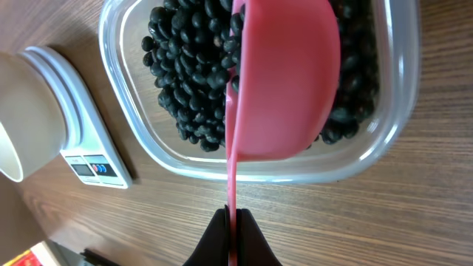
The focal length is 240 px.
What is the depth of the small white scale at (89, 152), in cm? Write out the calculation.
Actual size ≈ 21.5 cm
Edge pixels: (38, 47), (106, 186)
Apparent size = sqrt((106 - 38)^2 + (186 - 47)^2) = 155 px
Depth = focal length * actual size / apparent size = 240 * 21.5 / 155 = 33.3 cm
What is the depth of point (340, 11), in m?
0.098
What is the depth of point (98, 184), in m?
0.393
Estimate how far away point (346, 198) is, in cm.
18.8
